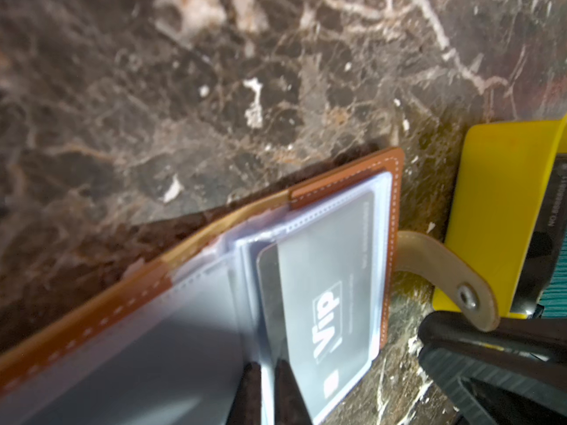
The yellow tray located at 501,208 has a depth from the camera of 6.2 inches.
Along the camera's viewing axis, the point at 67,8 is 2.0 inches out.
In this image, the depth of the point at 395,386 is roughly 8.2 inches.
The z-distance from the camera to the point at 374,289 is 5.3 inches.
